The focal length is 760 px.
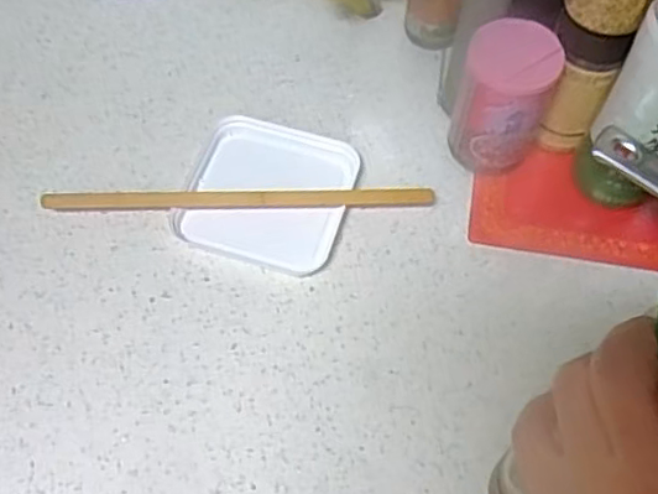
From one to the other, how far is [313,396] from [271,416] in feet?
0.10

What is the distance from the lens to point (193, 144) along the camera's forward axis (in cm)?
62.1

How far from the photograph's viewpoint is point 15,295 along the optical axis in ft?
1.81

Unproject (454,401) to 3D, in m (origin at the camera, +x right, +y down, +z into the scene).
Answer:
(0.085, 0.105, 0.518)

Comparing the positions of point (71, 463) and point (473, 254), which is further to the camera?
point (473, 254)

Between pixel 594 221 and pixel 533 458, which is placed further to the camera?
pixel 594 221

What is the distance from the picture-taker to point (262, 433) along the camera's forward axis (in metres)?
0.50

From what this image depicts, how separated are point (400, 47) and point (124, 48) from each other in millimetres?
244

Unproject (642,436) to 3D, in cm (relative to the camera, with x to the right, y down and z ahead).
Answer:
(10.6, 6.4, 25.7)

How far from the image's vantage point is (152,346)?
0.53 metres

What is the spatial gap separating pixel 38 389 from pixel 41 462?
0.166 ft

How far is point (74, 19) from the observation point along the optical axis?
69.1cm

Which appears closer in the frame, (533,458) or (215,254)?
(533,458)

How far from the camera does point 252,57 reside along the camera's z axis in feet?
2.20

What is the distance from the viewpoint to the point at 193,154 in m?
0.61

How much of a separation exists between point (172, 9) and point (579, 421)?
21.94 inches

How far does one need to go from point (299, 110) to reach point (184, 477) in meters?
0.31

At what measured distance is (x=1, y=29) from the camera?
2.241ft

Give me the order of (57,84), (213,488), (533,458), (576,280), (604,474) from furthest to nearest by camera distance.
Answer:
(57,84) → (576,280) → (213,488) → (533,458) → (604,474)

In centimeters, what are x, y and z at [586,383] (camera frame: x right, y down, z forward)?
(9.2, 4.9, 27.2)

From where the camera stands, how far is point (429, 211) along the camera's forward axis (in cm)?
59.7

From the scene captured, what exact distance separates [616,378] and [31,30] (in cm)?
60.6

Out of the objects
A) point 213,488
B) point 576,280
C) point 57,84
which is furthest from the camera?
point 57,84
